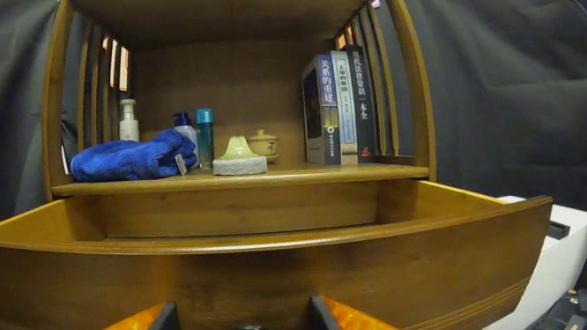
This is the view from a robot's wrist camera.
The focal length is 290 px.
camera range to the spot at (479, 100) - 128.2 centimeters
camera range to the table at (243, 176) - 37.4 centimeters
camera range to the blue cloth at (133, 159) - 36.5 centimeters
camera range to the spot at (412, 274) - 15.8 centimeters
camera range to the spot at (136, 304) - 12.5 centimeters
camera range to the spot at (3, 189) - 61.1 centimeters
sensor-to-spot at (337, 192) distance - 47.5 centimeters
the spot at (239, 13) vs the spot at (115, 229) closest - the spot at (115, 229)
